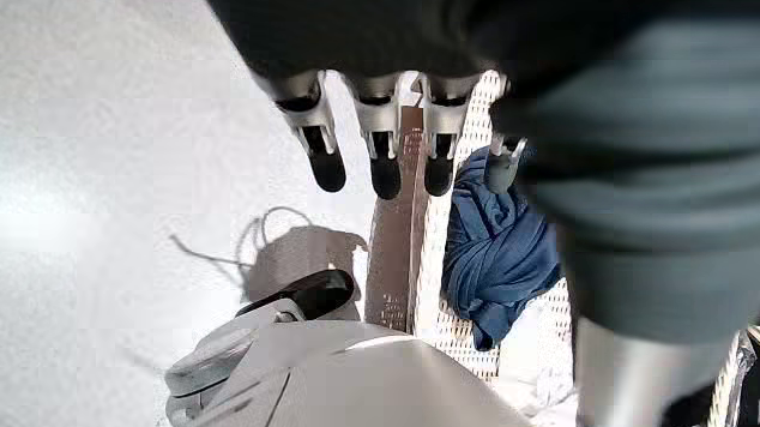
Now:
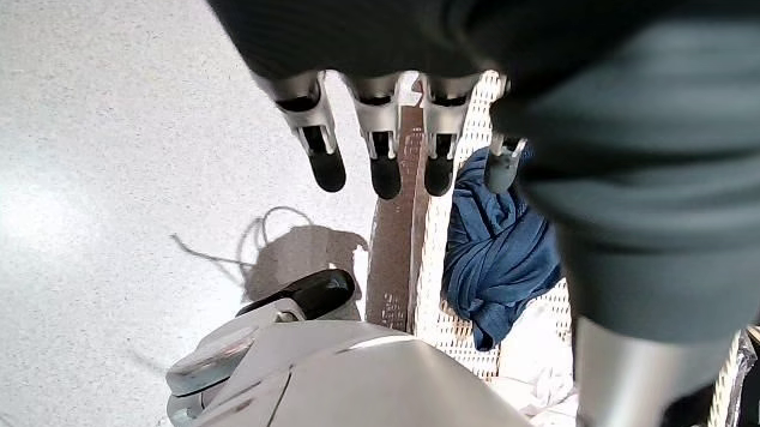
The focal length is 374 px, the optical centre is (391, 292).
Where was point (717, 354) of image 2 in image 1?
on the gripper
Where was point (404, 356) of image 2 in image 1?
on the gripper
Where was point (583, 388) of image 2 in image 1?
on the gripper
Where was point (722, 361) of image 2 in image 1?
on the gripper
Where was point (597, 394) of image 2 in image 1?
on the gripper
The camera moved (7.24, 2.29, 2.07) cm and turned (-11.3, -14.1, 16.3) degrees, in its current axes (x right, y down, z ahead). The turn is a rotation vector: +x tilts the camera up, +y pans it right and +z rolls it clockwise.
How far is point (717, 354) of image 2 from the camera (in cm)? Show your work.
Same point in image 1: it moves with the camera, so can't triangulate
Depth by eye ≈ 6.3 cm
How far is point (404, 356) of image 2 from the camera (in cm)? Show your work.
Same point in image 1: it moves with the camera, so can't triangulate
Depth by eye ≈ 9.7 cm
